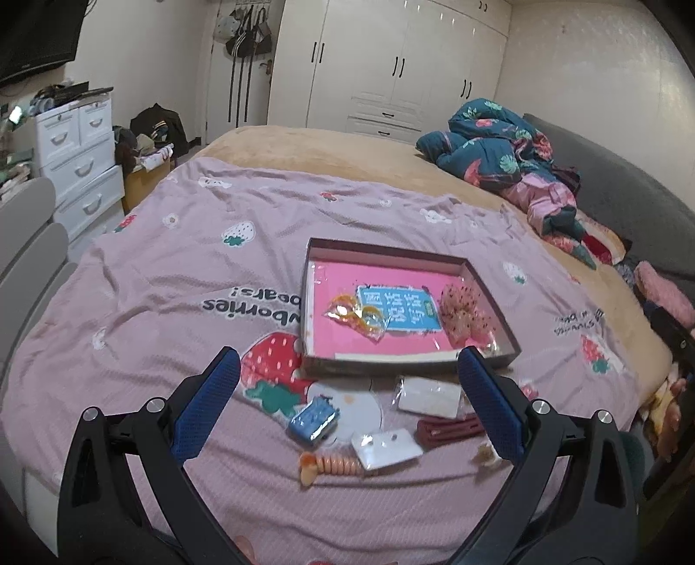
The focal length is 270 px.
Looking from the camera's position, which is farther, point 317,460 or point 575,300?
point 575,300

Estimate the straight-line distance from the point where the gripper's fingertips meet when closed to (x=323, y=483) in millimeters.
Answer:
162

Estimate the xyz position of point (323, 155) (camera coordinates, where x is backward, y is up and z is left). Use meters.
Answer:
(-1.008, 0.493, 0.094)

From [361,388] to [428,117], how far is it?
2.912 metres

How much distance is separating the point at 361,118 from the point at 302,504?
2.837 meters

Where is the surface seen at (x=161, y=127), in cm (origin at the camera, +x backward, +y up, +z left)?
(-142.4, 113.4, 140.7)

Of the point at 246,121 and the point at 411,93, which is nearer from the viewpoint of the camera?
the point at 411,93

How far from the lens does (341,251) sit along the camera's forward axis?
1.471 feet

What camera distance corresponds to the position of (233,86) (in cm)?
235.6

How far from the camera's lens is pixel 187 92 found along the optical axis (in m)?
2.047

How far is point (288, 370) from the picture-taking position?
0.279m

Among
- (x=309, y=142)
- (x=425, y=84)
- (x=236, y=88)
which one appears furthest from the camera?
(x=236, y=88)

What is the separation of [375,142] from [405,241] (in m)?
1.194

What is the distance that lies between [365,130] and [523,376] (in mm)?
2694

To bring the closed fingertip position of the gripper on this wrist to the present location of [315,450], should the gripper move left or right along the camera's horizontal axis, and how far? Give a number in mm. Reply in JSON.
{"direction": "left", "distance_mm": 30}

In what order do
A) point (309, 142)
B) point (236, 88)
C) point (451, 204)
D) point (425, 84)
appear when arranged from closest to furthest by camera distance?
point (451, 204)
point (309, 142)
point (425, 84)
point (236, 88)

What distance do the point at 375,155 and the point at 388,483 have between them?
1265mm

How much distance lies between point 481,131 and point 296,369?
147.1cm

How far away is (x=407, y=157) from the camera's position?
131.0cm

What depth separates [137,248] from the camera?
13.90 inches

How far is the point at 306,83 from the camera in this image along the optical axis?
2055 mm

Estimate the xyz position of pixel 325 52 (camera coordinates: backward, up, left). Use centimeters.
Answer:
(-185.6, 211.1, 19.8)

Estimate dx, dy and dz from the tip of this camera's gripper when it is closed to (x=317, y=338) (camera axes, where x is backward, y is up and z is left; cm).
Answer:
(-19.5, -4.2, 3.6)

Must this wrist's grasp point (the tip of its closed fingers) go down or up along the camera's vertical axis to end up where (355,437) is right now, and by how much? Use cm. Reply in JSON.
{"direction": "down", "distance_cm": 12.2}

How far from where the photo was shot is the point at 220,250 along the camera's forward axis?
15.83 inches

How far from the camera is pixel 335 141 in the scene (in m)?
1.296

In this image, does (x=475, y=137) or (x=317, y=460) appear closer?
(x=317, y=460)
